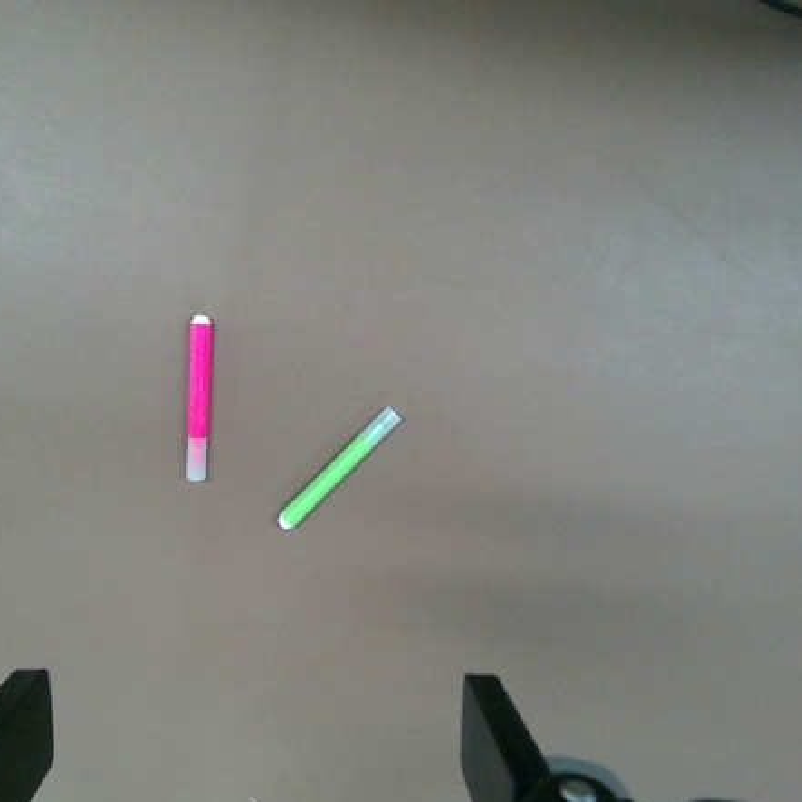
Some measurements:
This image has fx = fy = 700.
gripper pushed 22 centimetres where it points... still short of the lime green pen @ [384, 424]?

Yes

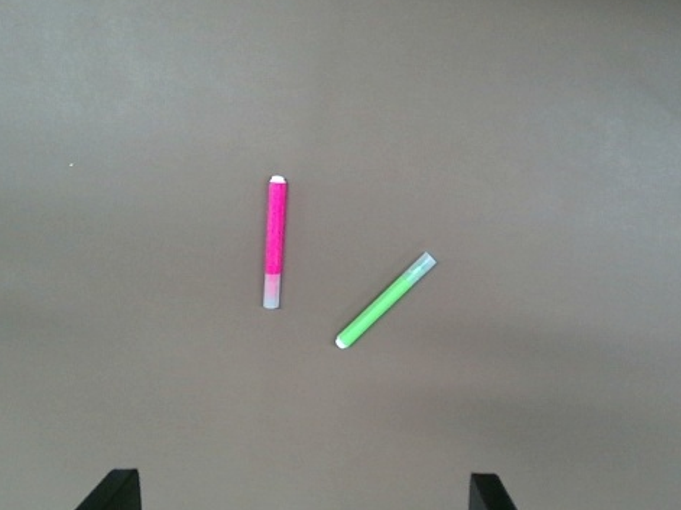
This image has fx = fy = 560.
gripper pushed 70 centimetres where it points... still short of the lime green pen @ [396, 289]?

No

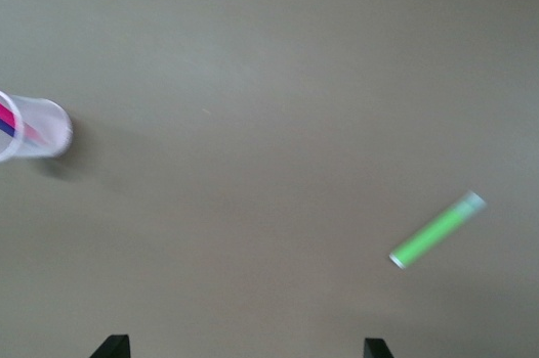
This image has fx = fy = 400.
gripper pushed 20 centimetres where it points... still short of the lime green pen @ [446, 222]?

Yes

